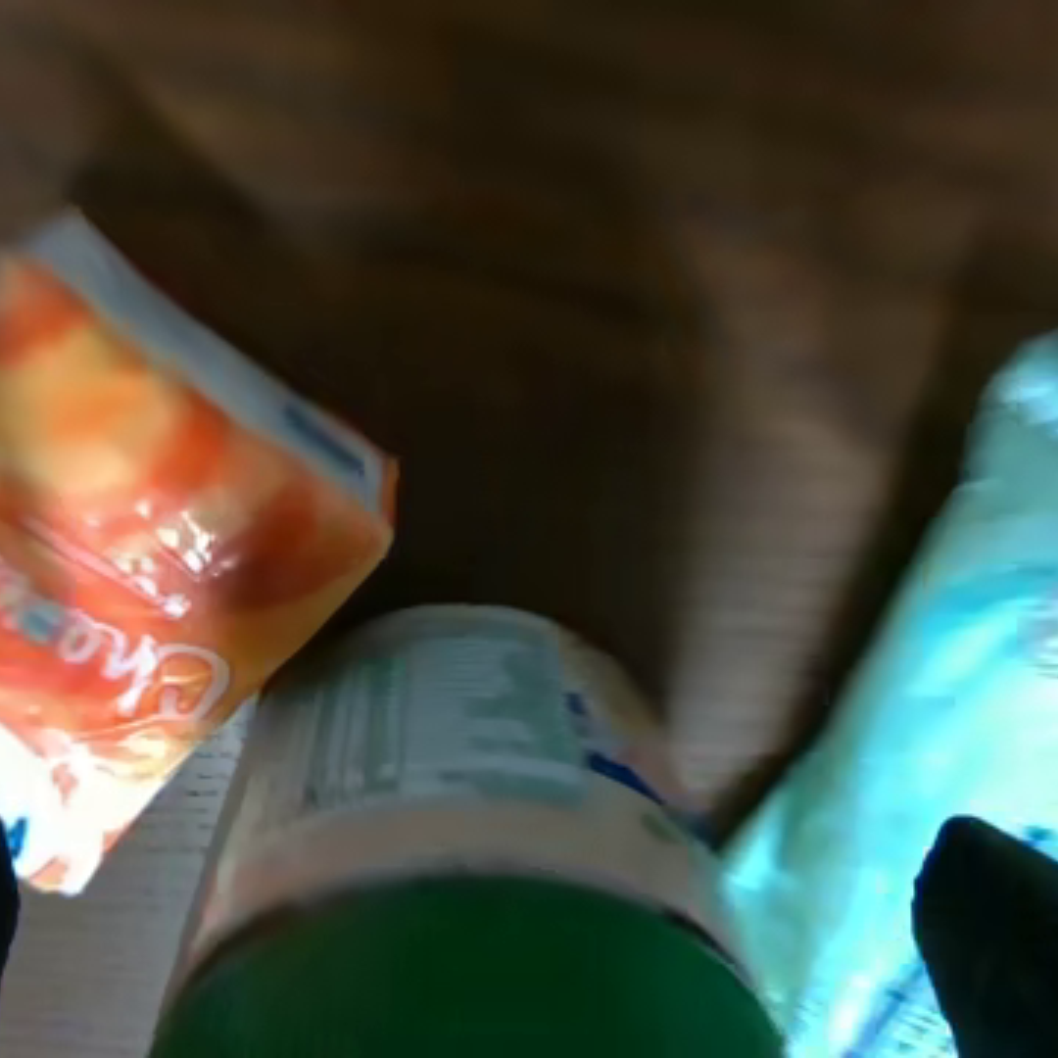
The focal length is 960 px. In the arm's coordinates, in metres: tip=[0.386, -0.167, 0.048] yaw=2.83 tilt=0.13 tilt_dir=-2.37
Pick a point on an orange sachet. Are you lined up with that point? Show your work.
Orange sachet: pixel (57, 545)
Where the gripper would land: (449, 868)
Gap right in the image ≈ -0.044 m
Gap up in the image ≈ 0.026 m
Image right, in the arm's axes = (cos(yaw), sin(yaw)) = (cos(2.83), sin(2.83)) = (-0.952, 0.307)
Image up, in the arm's axes = (-sin(yaw), cos(yaw)) = (-0.307, -0.952)
Move = gap right · image right + gap up · image up = -0.044 · (-0.952, 0.307) + 0.026 · (-0.307, -0.952) = (0.034, -0.038) m
Target = tip + move = (0.386, -0.167) + (0.034, -0.038) = (0.420, -0.205) m
Distance to move = √(0.034² + (-0.038)²) = 0.051 m
Lined up (within 0.02 m)? 0.051 ≥ 0.02, so no
